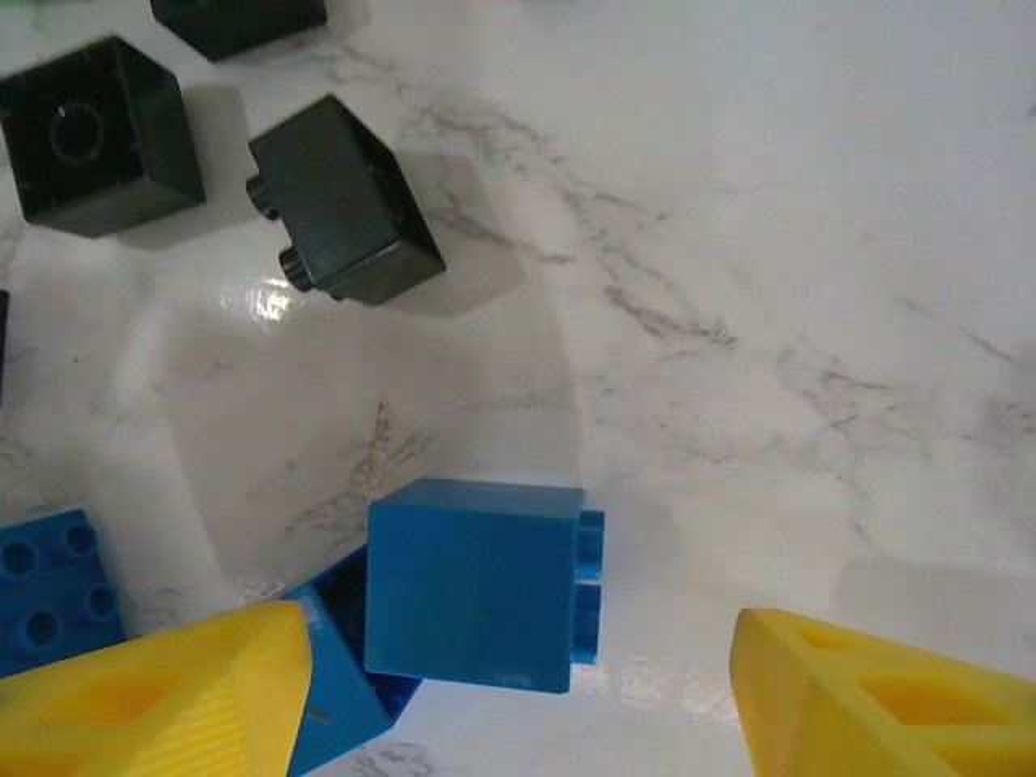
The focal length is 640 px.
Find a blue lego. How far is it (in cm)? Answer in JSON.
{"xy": [483, 570], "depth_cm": 11.2}
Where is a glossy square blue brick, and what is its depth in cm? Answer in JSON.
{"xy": [353, 704], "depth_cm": 11.8}
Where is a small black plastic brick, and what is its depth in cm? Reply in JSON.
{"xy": [94, 125], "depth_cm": 13.4}
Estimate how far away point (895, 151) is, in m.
0.130
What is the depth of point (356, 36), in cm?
14.7
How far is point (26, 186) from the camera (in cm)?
13.5
